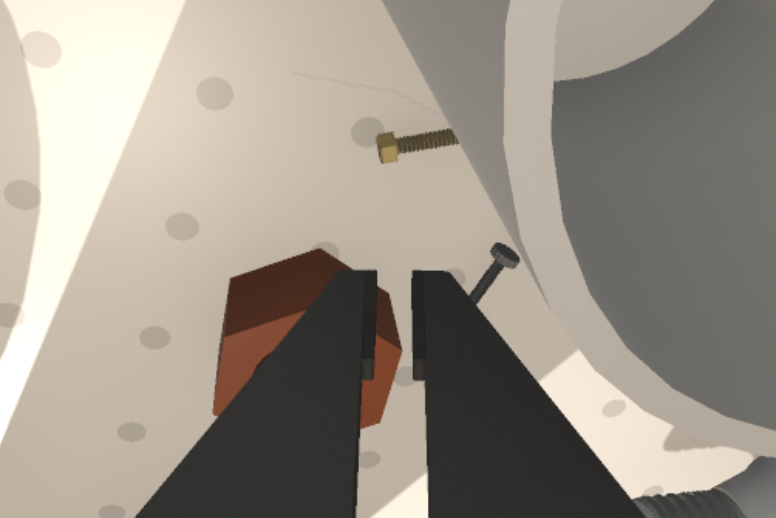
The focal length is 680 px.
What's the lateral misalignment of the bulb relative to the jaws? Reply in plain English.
The left/right displacement of the bulb relative to the tool tip is 11 centimeters to the right.
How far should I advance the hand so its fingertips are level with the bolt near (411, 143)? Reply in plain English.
Only counting the approach direction, the bolt near (411, 143) is forward of the fingertip plane by 4 centimeters.
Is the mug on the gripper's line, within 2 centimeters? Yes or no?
no
